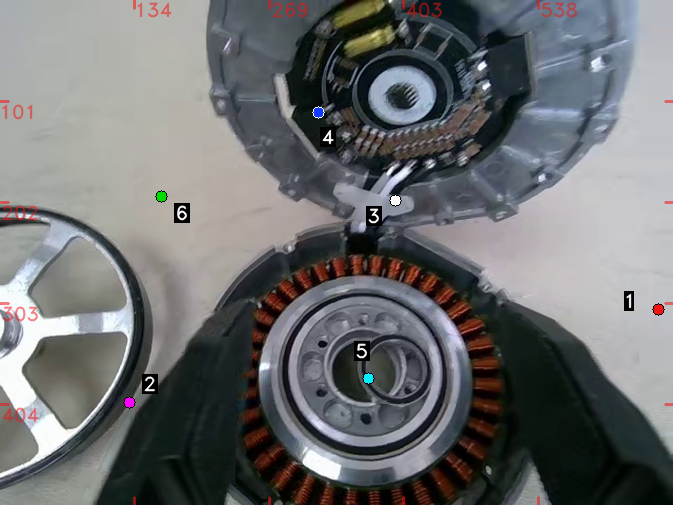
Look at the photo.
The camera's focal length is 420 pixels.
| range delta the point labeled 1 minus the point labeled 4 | 41 mm |
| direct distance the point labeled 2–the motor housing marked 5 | 77 mm |
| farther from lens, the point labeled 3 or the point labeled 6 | The point labeled 6 |
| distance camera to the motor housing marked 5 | 109 mm |
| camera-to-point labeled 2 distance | 129 mm |
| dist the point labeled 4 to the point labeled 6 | 108 mm |
